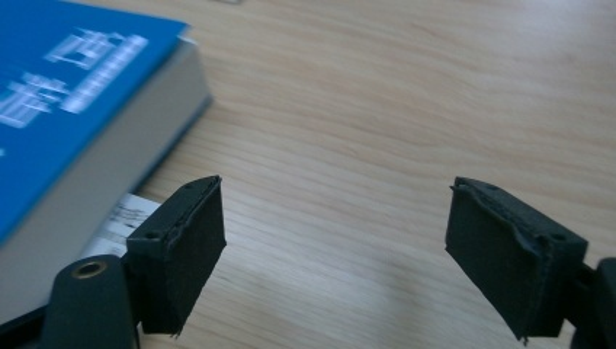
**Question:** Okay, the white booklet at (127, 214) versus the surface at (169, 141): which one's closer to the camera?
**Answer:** the white booklet at (127, 214)

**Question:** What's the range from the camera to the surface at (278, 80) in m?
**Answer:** 0.186m

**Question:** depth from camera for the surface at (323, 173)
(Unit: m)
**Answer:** 0.153m

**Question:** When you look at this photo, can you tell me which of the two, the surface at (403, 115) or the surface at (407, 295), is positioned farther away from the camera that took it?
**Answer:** the surface at (403, 115)

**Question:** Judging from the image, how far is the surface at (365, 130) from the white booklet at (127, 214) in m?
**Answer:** 0.118m

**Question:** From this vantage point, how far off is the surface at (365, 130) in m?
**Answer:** 0.165m

